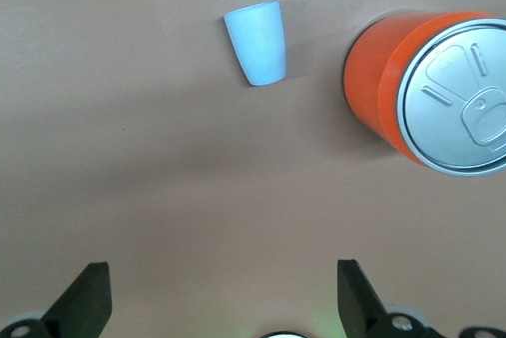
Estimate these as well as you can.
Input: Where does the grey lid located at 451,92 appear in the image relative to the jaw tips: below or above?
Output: above
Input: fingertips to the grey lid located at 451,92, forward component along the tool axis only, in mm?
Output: 236 millimeters
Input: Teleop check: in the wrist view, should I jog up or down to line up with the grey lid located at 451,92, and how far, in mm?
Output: up: 66 millimeters
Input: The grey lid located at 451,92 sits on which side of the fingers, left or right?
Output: right
